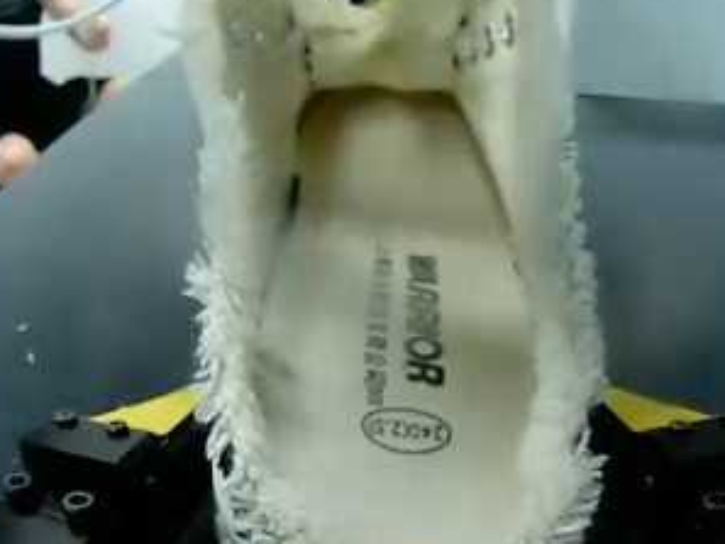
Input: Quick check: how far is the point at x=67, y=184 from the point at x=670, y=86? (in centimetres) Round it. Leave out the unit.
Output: 42
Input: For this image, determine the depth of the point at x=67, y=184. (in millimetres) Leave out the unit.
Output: 251
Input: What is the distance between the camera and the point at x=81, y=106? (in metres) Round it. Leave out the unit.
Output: 1.15
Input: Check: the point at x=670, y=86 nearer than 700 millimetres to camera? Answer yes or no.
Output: yes
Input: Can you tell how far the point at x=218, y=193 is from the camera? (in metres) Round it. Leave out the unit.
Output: 0.10
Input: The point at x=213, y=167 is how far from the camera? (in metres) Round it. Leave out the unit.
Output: 0.10
